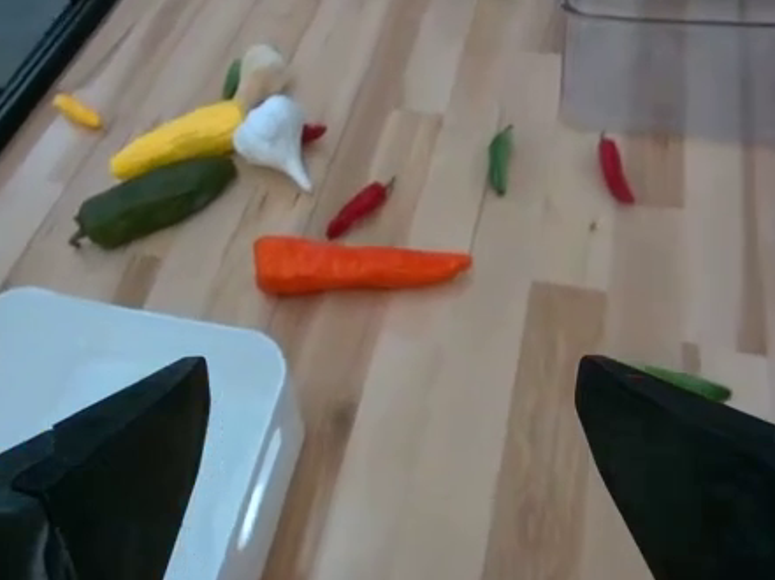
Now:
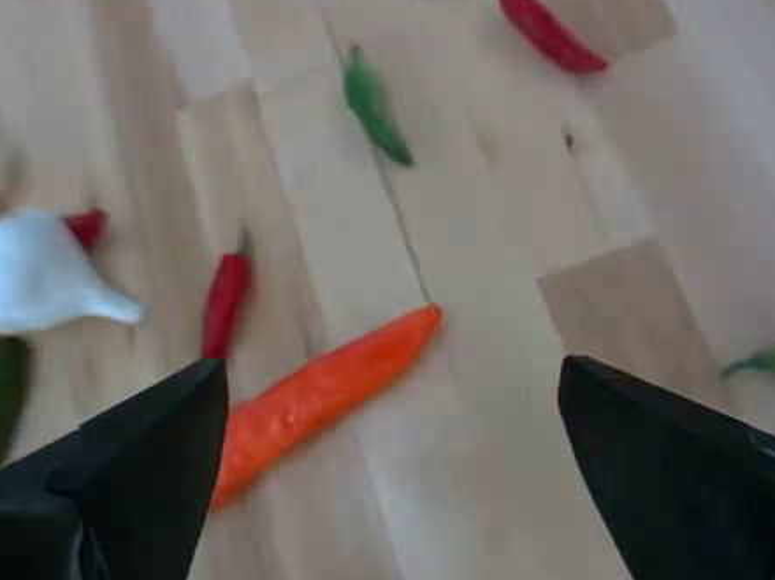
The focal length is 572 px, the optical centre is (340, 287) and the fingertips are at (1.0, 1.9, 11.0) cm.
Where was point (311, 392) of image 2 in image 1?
[380, 261]
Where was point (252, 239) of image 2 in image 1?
[394, 186]
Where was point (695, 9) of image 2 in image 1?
[699, 203]
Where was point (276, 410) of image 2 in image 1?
[357, 258]
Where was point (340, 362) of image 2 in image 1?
[404, 256]
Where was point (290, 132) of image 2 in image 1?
[448, 150]
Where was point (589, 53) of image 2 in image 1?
[629, 193]
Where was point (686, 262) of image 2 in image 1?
[615, 311]
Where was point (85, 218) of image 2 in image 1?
[315, 127]
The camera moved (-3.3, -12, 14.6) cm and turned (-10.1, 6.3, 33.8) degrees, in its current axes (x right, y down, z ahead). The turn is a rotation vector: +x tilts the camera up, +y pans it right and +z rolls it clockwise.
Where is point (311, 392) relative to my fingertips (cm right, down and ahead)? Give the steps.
Match in image 1: (380, 261)
Lens distortion: small
Corrected for the turn = (380, 261) rotated by (10.1, -6.3, -33.8) degrees = (269, 164)
Shift in y = 164 - 392 = -228 px
Pixels from centre = 164 - 287 = -123 px
Depth = (focal length · move down - pixels from centre · move ahead) / shift = (572 · (-12) - (-123) · 14.6) / (-228) = (-6864 - (-1795.8)) / (-228) = -5068.2 / (-228) = 22.2 cm
Right of the camera = (x - centre x) · depth / focal length = (311 - 340) · 22.2 / 572 = -1.1 cm
Down from the camera = (y - centre y) · depth / focal length = (392 - 287) · 22.2 / 572 = 4.1 cm
Offset = (right, down, depth) - fingertips = (-1.1, 4.1, 22.2) - (1.0, 1.9, 11.0) = (-2.1, 2.2, 11.2) cm
Between the fingers? no
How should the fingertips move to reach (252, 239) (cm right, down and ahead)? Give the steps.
Match in image 1: (394, 186)
Lens distortion: small
Corrected for the turn = (394, 186) rotated by (10.1, -6.3, -33.8) degrees = (237, 88)
Shift in y = 88 - 239 = -151 px
Pixels from centre = 88 - 287 = -199 px
Depth = (focal length · move down - pixels from centre · move ahead) / shift = (572 · (-12) - (-199) · 14.6) / (-151) = (-6864 - (-2905.4)) / (-151) = -3958.6 / (-151) = 26.2 cm
Right of the camera = (x - centre x) · depth / focal length = (252 - 340) · 26.2 / 572 = -4.0 cm
Down from the camera = (y - centre y) · depth / focal length = (239 - 287) · 26.2 / 572 = -2.2 cm
Offset = (right, down, depth) - fingertips = (-4.0, -2.2, 26.2) - (1.0, 1.9, 11.0) = (-5.0, -4.1, 15.2) cm
Between the fingers? no
